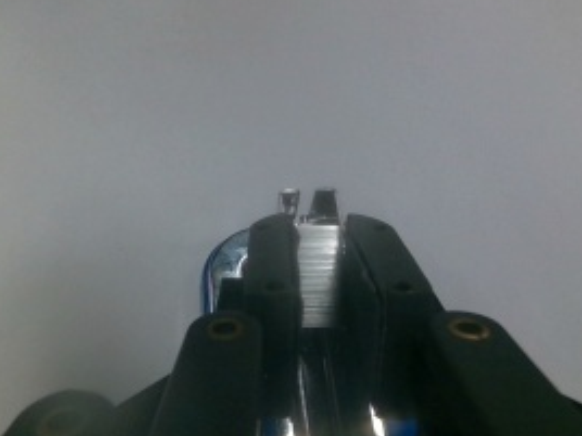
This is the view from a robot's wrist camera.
From the lens, point (16,68) is about 190 mm away.
Between point (229,313) and point (250,105), the one that lies farther from the camera is point (250,105).
From point (229,313) to point (572,98) it is 193 mm.
Point (237,395) sits 55 mm from the camera.
By my estimate, point (83,265) is 147 mm from the camera.
